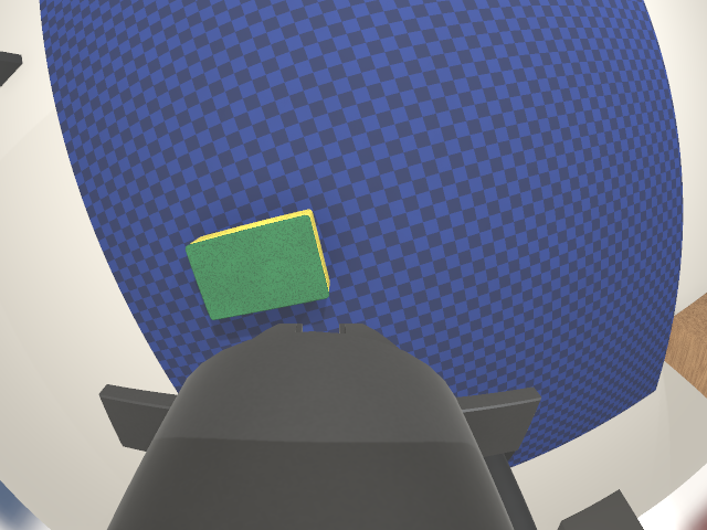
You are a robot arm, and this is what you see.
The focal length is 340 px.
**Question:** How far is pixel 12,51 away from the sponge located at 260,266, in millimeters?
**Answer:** 1646

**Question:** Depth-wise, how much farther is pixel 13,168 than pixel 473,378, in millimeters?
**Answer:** 499

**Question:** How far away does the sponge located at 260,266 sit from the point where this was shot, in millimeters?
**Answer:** 241

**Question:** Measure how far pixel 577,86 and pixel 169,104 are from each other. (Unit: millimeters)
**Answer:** 360

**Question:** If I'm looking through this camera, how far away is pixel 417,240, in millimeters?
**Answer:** 273

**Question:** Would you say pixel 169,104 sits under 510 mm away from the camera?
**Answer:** yes

